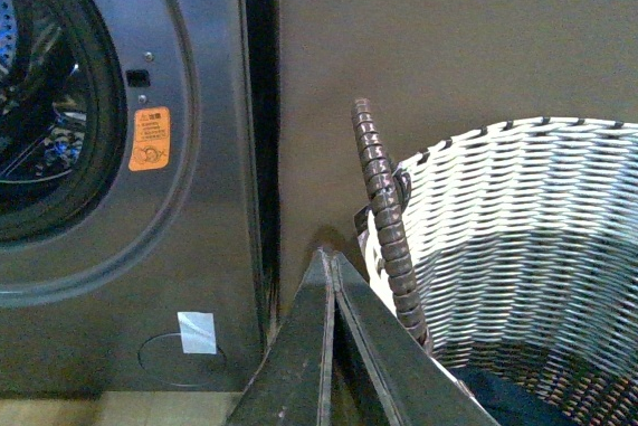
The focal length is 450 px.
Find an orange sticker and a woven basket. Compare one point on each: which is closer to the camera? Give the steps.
Orange sticker: at (152, 123), depth ≈ 38.8 cm
Woven basket: at (520, 218), depth ≈ 42.9 cm
Compare the depths: 38.8 < 42.9
Closer: orange sticker
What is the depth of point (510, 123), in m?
0.381
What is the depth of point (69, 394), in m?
0.609
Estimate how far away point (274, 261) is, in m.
0.510
